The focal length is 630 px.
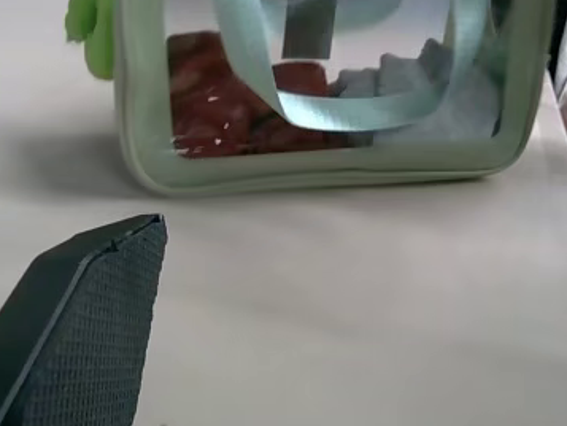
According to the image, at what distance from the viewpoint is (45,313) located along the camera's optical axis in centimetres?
6.9

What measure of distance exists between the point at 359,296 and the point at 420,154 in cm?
11.8

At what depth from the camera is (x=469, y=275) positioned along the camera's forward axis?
1.046 ft

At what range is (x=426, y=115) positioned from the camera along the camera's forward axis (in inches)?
14.15

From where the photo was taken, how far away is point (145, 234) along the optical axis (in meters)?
0.093

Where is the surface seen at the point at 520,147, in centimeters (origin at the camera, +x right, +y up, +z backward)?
(15.0, 4.2, -38.8)

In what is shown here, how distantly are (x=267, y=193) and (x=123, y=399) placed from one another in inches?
11.74

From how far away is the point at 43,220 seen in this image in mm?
341

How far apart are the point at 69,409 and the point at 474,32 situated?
329mm

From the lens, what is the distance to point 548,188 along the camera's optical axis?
1.299ft

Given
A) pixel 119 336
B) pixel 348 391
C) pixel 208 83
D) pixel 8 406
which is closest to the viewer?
pixel 8 406

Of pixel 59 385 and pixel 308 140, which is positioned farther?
pixel 308 140

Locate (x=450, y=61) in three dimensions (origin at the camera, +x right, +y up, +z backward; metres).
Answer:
(0.096, 0.088, -0.354)

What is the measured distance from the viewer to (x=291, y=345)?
0.894 ft

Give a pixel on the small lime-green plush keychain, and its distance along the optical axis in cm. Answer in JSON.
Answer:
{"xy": [96, 13], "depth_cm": 36.1}

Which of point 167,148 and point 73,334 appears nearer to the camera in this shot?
point 73,334

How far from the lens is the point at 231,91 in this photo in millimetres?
344

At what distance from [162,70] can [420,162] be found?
162 millimetres
